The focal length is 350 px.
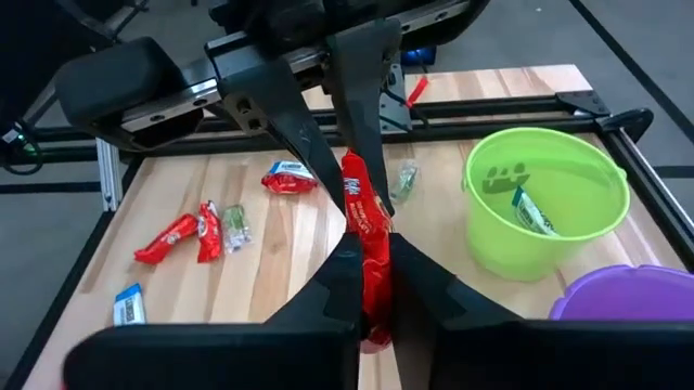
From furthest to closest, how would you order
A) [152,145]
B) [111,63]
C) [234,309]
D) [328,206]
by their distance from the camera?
[328,206] > [234,309] > [152,145] > [111,63]

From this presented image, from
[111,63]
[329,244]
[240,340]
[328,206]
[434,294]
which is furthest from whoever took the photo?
[328,206]

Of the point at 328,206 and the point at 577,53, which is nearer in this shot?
the point at 328,206

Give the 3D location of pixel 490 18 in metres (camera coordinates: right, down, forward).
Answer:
(1.040, -1.244, 2.502)

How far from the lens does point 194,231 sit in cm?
47.4

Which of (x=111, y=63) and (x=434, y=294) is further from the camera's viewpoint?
(x=111, y=63)

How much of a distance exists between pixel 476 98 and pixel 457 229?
0.278 m

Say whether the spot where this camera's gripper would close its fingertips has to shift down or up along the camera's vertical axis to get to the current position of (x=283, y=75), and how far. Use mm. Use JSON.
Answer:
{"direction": "up", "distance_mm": 66}

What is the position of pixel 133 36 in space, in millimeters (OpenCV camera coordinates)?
(-1727, -1279, 2851)

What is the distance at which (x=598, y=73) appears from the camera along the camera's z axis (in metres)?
1.997

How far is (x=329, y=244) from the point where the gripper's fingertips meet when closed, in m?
0.350

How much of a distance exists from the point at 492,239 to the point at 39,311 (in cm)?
55.9

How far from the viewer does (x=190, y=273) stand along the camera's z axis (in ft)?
1.456

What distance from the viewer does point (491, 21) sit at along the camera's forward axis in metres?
2.490

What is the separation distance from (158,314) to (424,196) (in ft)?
1.198

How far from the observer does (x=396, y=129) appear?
55.4 centimetres

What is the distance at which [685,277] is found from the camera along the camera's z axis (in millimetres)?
251

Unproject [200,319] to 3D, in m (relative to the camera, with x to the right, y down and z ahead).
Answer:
(-0.167, 0.145, 0.404)

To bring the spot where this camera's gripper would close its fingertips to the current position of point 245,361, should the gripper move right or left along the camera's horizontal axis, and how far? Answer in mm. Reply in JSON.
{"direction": "left", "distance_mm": 20}

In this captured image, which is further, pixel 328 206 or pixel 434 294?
pixel 328 206

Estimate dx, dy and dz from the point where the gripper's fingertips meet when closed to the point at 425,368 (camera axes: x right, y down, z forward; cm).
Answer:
(0.5, 1.5, -4.2)

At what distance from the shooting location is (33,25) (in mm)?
2329

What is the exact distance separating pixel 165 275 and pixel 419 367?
451mm

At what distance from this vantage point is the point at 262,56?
0.144 meters

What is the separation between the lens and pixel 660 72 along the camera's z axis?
6.414 feet

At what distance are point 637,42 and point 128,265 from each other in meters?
2.876

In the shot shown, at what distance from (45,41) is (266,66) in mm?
3209
